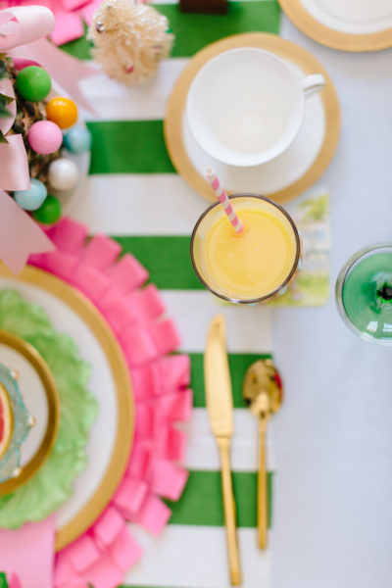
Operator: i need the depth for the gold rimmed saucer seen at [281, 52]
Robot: The gold rimmed saucer seen at [281, 52] has a depth from the camera of 71.8 cm.
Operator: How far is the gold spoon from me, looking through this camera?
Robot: The image puts the gold spoon at a depth of 73.1 cm.
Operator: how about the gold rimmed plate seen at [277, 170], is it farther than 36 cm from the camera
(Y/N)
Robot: Y.
